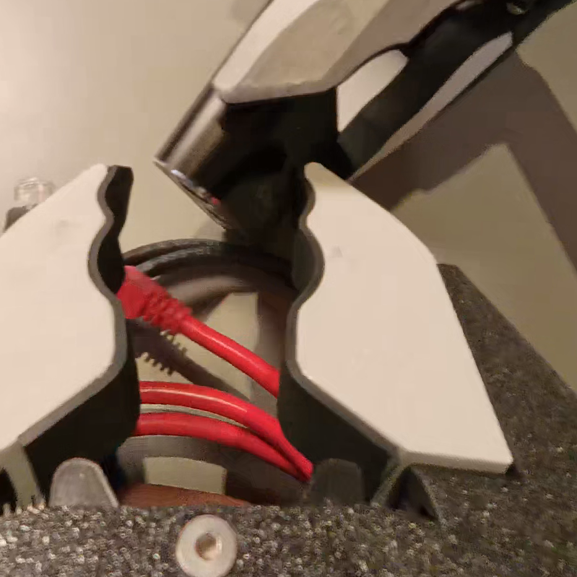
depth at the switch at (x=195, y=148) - 0.11 m.
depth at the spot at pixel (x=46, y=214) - 0.10 m.
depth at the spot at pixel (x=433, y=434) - 0.07 m.
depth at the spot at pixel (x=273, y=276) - 0.18 m.
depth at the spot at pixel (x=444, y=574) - 0.06 m.
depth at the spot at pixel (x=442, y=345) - 0.08 m.
